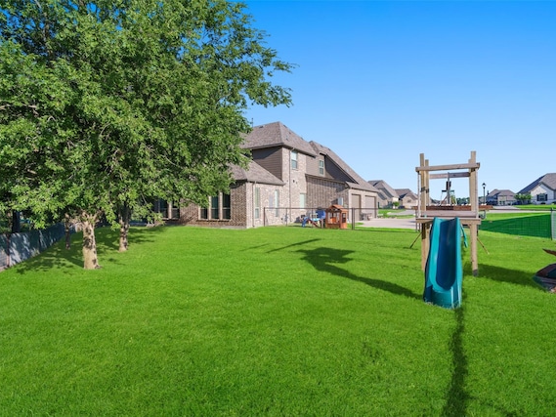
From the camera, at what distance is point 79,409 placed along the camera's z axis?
10.7ft

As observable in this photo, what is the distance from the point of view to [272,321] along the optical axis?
18.0ft

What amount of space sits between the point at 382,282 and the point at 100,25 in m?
8.69

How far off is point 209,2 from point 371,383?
1240 cm

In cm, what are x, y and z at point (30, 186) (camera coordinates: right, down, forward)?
(-666, -61, 926)

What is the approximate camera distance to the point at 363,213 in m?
36.9

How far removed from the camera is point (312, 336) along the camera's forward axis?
4.87 m

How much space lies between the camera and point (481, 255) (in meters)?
11.8

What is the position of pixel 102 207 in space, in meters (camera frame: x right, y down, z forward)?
(-4.29, -0.02, 8.40)

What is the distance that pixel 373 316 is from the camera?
5636mm

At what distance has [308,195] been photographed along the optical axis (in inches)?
1266

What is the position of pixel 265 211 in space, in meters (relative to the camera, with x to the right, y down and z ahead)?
(-0.96, 0.22, 25.95)

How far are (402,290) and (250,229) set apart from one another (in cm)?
1654

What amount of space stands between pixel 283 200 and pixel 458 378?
81.9 feet

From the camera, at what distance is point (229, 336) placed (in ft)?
16.1

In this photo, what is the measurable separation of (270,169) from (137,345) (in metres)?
24.8

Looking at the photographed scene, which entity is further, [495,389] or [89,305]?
[89,305]

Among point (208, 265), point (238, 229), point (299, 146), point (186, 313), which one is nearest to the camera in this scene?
point (186, 313)

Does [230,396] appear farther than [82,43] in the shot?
No

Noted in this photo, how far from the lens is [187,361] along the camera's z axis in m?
4.16

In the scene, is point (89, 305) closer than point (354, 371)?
No

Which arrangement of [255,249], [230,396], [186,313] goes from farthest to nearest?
[255,249] > [186,313] > [230,396]

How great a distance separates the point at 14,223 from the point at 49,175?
28.9 ft
